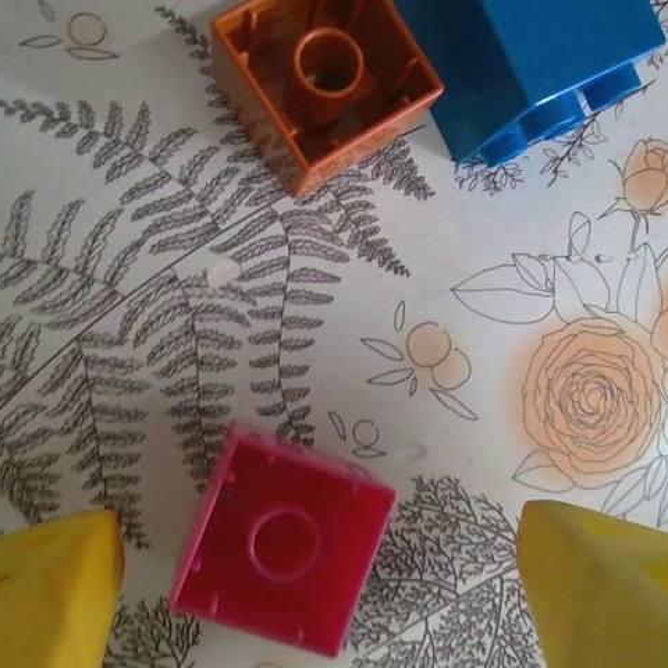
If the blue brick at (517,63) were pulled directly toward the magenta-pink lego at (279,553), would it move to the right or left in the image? Left.
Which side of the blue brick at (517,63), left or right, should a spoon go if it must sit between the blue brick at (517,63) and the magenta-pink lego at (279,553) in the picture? Left.
